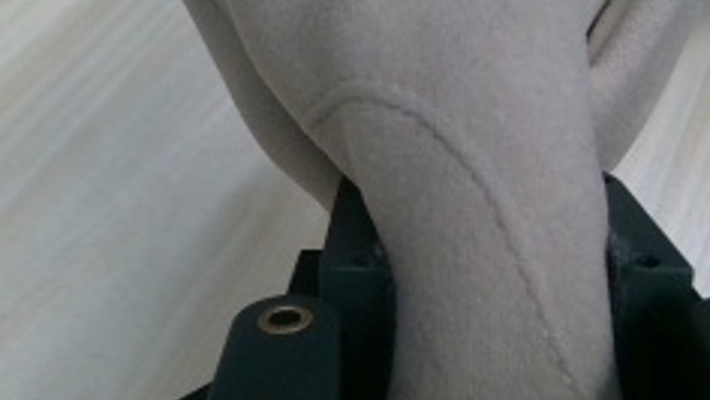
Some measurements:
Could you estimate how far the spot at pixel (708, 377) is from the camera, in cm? 6.4 cm
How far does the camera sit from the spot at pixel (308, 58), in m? 0.092 m
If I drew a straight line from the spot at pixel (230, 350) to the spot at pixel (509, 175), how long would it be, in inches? 1.5 in
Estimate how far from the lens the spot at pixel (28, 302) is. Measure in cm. 19.9 cm
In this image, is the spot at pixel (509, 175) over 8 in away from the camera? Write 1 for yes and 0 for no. 0
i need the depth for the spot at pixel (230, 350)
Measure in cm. 7.0 cm
